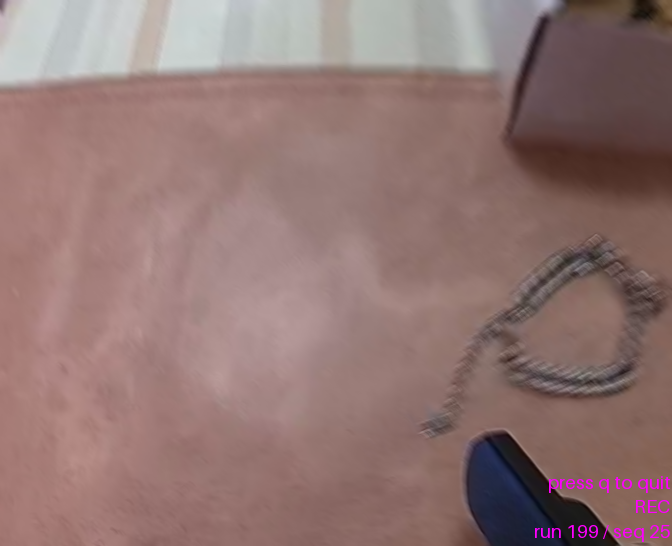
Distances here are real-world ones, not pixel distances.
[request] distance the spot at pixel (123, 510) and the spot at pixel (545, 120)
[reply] about 7.7 inches
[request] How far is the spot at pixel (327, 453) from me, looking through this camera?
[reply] about 7.0 inches
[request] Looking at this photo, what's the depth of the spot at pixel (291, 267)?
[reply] about 7.8 inches
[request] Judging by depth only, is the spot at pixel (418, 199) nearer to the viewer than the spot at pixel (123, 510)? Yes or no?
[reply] no
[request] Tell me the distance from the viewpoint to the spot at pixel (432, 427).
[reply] about 7.1 inches
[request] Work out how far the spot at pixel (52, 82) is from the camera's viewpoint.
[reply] about 9.1 inches
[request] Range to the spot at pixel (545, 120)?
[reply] about 7.8 inches
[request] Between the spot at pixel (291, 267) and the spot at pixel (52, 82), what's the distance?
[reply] about 5.6 inches
